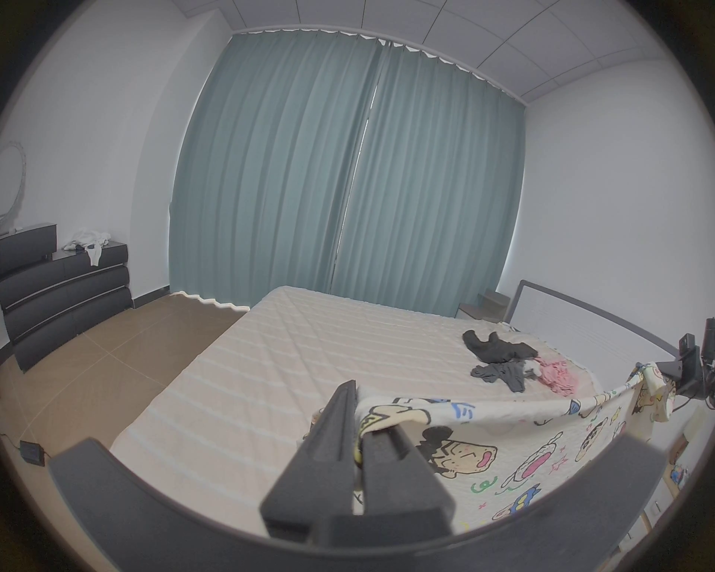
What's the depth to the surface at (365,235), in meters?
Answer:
1.531 m
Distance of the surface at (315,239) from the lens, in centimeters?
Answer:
151.0 cm
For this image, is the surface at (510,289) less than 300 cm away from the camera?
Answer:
yes
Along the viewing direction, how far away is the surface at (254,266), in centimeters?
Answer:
155.4 cm
